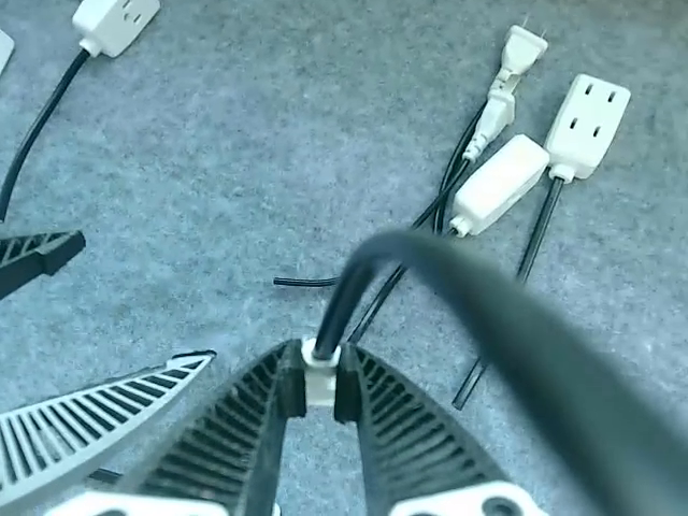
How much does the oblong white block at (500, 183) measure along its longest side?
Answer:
Roughly 0.058 m.
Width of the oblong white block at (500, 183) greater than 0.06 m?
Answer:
no
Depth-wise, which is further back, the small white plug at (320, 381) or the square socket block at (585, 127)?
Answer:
The square socket block, it's more distant.
